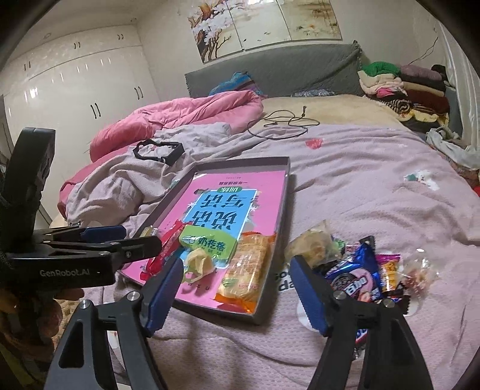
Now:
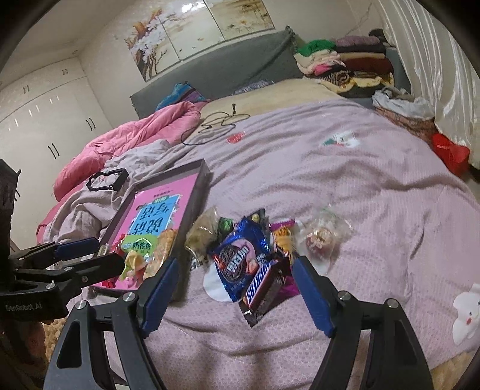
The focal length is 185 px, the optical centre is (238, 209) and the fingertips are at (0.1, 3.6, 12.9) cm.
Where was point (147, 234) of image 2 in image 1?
[214, 229]
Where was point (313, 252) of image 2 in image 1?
[415, 292]
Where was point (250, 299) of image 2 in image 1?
[360, 335]
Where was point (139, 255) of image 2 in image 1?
[208, 256]
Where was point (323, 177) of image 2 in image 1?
[417, 215]
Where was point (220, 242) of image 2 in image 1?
[332, 266]
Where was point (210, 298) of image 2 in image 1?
[304, 327]
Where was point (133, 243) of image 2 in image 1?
[198, 238]
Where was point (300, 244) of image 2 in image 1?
[402, 281]
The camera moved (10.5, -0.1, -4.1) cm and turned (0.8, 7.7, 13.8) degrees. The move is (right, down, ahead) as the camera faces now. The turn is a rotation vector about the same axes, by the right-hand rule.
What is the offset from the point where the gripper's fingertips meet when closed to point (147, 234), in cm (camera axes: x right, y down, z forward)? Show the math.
In image 1: (214, 229)
Lens distortion: too large to triangulate
Depth by eye ≈ 29.0 cm
Right of the camera ≈ -15.7 cm
Down from the camera ≈ 4.3 cm
From the fingertips = (right, down, depth) - fingertips = (-15.7, 4.3, 29.0) - (0.1, 3.6, 12.9) = (-15.8, 0.7, 16.1) cm
Would the fingertips close on that exact spot? no
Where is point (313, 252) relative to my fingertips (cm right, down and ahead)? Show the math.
In image 1: (415, 292)
Lens distortion: too large to triangulate
Depth by eye ≈ 16.9 cm
Right of the camera ≈ 7.5 cm
Down from the camera ≈ 4.2 cm
From the fingertips = (right, down, depth) - fingertips = (7.5, 4.2, 16.9) - (0.1, 3.6, 12.9) = (7.4, 0.6, 4.0) cm
Would the fingertips close on that exact spot? no
